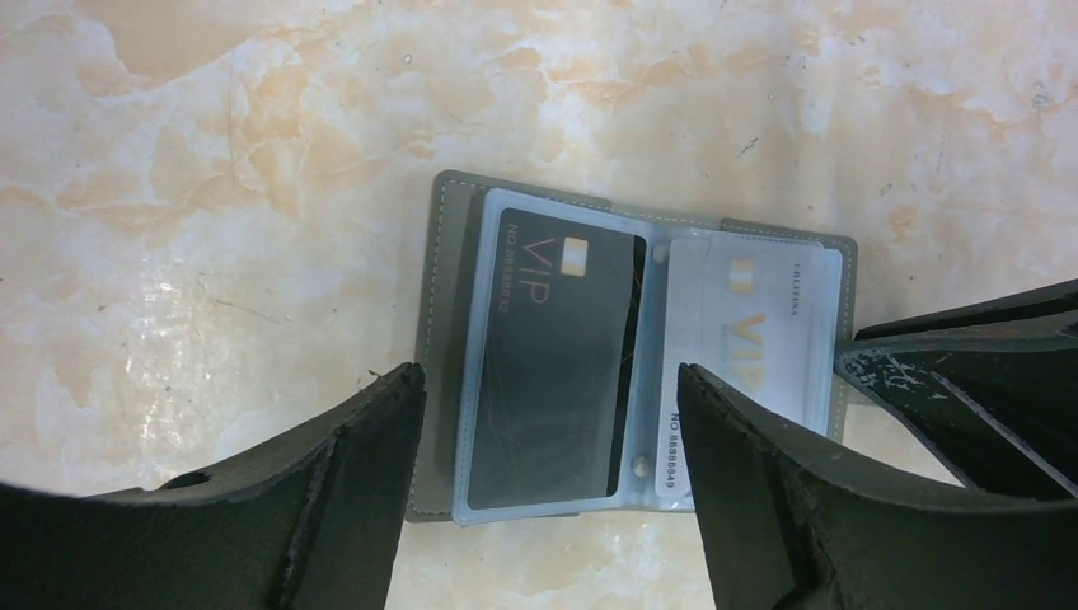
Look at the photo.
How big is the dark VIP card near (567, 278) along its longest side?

That's around 84 millimetres.

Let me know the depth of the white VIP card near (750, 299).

184 millimetres, roughly.

